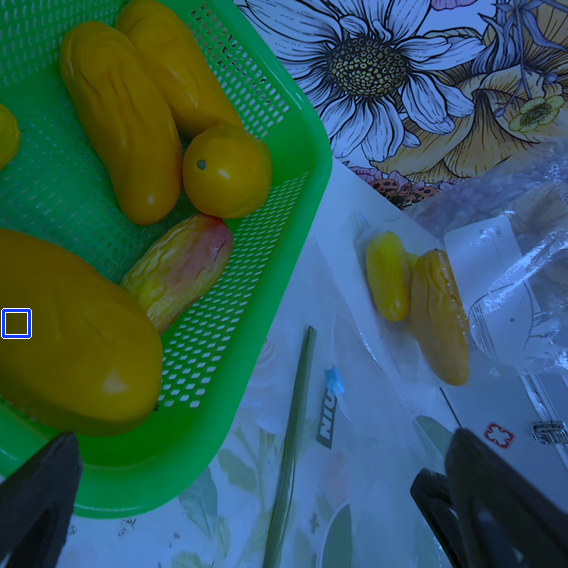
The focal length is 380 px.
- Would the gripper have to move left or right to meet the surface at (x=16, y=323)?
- Left
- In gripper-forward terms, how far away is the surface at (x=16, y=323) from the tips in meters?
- 0.090m
